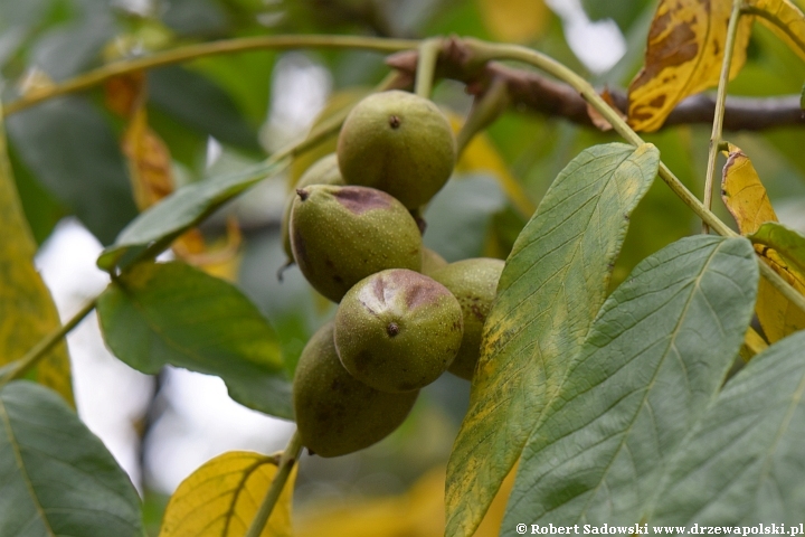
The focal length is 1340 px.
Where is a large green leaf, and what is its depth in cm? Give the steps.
Location: (637, 385)
Endpoints: (505, 533), (736, 239)
Span in pixels = √((736 − 505)² + (533 − 239)²) = 374 px
Physical span ≈ 10.5 cm
Depth = focal length × physical span / span in pixels = 1340 × 10.5 / 374 = 37.6 cm
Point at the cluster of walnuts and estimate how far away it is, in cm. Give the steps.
Location: (381, 275)
Endpoints: (365, 446), (395, 91)
Span in pixels = √((395 − 365)² + (446 − 91)²) = 356 px
Physical span ≈ 12.2 cm
Depth = focal length × physical span / span in pixels = 1340 × 12.2 / 356 = 45.9 cm
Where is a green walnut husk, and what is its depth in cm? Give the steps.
Location: (340, 403)
Endpoints: (299, 361), (378, 441)
Span in pixels = √((378 − 299)² + (441 − 361)²) = 112 px
Physical span ≈ 3.9 cm
Depth = focal length × physical span / span in pixels = 1340 × 3.9 / 112 = 46.7 cm
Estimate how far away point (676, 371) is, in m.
0.378
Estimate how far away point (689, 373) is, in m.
0.376
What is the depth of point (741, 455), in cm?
35.4
